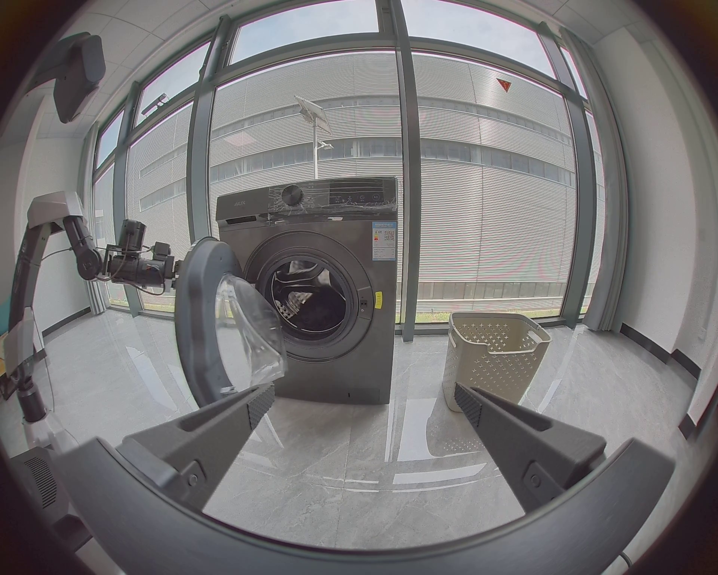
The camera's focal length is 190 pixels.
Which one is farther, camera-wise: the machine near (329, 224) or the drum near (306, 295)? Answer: The drum.
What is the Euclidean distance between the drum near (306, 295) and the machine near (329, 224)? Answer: About 0.252 m.
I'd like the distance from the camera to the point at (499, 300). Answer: About 1.251 m.
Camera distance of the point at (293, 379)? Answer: About 0.713 m.
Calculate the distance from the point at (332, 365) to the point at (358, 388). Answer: About 0.141 m.
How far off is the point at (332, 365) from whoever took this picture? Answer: About 0.675 m.
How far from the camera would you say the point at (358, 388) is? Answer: About 0.699 m.
